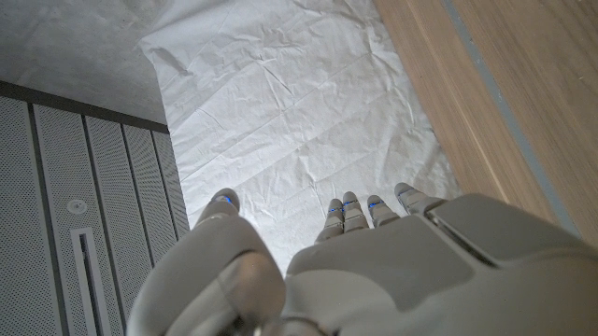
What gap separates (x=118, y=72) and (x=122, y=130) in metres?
0.393

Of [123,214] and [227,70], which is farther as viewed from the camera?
[123,214]

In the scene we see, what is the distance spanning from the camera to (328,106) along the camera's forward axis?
597 millimetres

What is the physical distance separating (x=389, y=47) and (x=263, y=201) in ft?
1.740

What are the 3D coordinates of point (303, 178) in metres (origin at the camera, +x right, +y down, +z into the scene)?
(0.009, 0.001, 0.611)

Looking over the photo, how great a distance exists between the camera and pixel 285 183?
630mm

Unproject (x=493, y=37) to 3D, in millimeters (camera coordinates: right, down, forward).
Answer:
(216, -144, 230)

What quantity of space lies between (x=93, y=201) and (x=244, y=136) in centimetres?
105.7

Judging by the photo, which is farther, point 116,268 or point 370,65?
point 116,268

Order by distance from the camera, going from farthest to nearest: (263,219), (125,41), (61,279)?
(125,41) > (61,279) > (263,219)

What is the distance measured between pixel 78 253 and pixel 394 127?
1461 mm

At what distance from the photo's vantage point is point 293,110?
63.3 centimetres

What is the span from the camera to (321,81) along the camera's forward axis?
606mm

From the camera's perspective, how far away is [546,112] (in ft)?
0.672

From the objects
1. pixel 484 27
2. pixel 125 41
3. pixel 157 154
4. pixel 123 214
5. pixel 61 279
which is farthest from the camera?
pixel 157 154

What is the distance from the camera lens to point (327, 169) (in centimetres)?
58.7

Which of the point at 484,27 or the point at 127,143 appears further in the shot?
the point at 127,143

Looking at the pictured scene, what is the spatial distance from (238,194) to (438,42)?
612 millimetres

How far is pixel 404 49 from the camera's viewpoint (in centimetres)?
49.0

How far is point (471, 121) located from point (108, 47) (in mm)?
1498

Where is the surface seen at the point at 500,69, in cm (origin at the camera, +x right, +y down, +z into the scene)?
(23.2, -11.6, 23.9)

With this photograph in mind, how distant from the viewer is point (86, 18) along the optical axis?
88.8 centimetres

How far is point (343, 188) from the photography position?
1.858 feet
